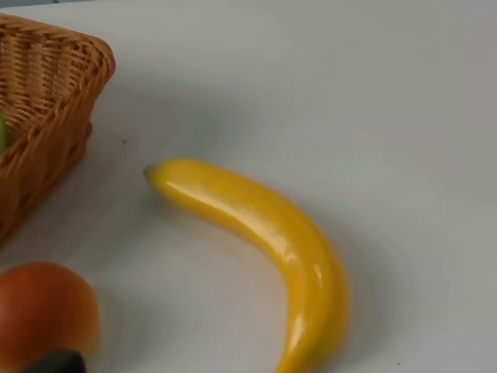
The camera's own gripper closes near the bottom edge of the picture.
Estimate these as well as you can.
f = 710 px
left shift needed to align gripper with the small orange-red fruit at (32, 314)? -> Yep.
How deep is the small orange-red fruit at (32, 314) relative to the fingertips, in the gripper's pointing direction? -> 23 cm.
